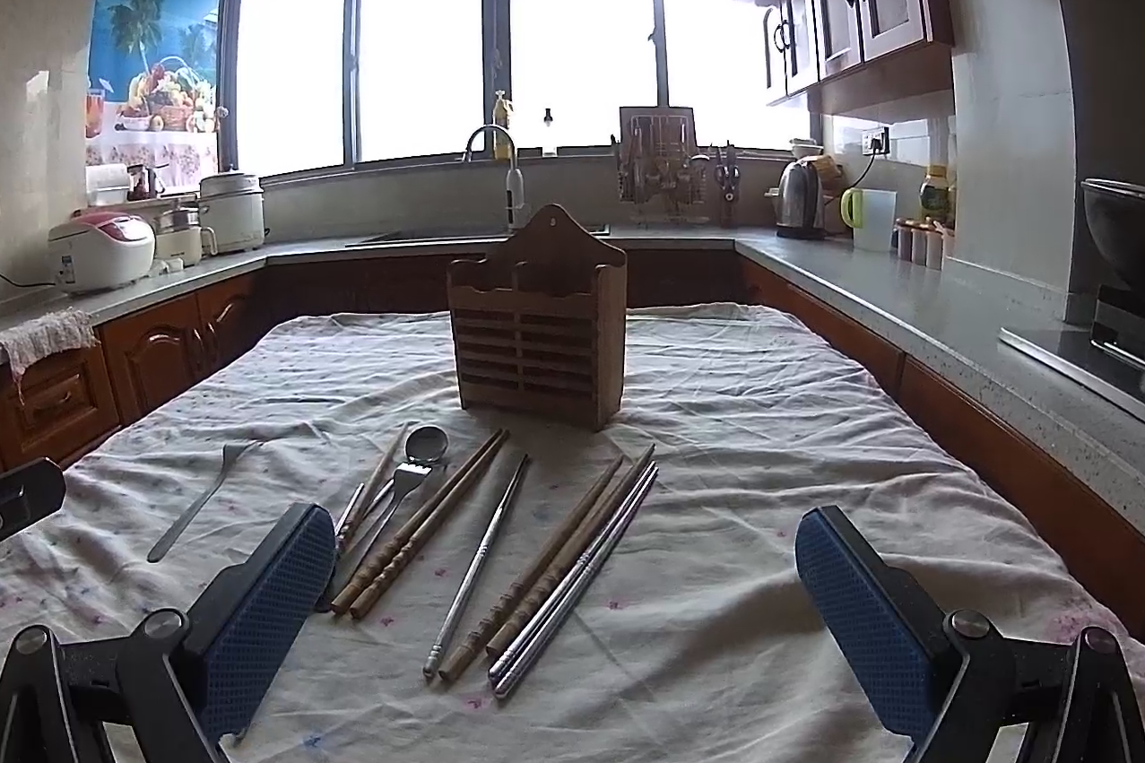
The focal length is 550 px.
Suppose wrapping paper unrolled sideways across the frame reached the steel fork at (198, 507) first and the spoon at (422, 449) second. Which edge, left or right, did it start at? -> left
If the steel fork at (198, 507) were pushed straight toward the spoon at (422, 449), which way would it move from the camera's view, left or right? -> right
